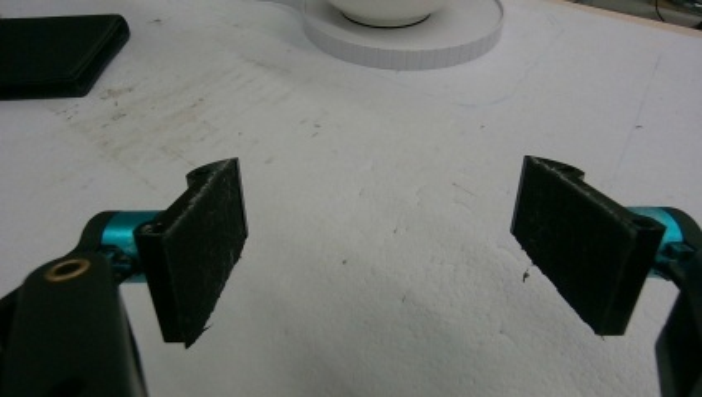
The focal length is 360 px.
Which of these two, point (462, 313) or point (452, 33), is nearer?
point (462, 313)

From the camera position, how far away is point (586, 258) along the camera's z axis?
0.264 ft

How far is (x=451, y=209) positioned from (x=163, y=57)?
24.6 centimetres

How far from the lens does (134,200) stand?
0.575 ft

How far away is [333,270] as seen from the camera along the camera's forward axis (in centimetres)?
14.7

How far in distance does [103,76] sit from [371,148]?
0.21 meters

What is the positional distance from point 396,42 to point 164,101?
16.2 cm

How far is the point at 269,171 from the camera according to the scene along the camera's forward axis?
18.7 cm

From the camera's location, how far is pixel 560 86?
0.24 metres

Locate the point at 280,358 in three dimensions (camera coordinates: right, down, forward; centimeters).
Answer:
(-2.4, 5.5, 12.5)

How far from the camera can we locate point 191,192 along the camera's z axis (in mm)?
87

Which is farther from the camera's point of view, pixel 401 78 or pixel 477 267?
pixel 401 78

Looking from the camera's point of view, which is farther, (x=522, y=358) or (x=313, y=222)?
(x=313, y=222)

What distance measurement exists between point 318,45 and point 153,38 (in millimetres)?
141

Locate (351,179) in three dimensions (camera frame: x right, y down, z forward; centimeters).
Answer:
(0.1, -1.0, 18.2)

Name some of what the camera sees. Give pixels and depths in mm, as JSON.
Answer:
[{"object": "slab", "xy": [57, 52], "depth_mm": 248}]

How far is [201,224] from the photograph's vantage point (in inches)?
3.30

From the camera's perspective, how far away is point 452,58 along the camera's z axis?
0.838 ft
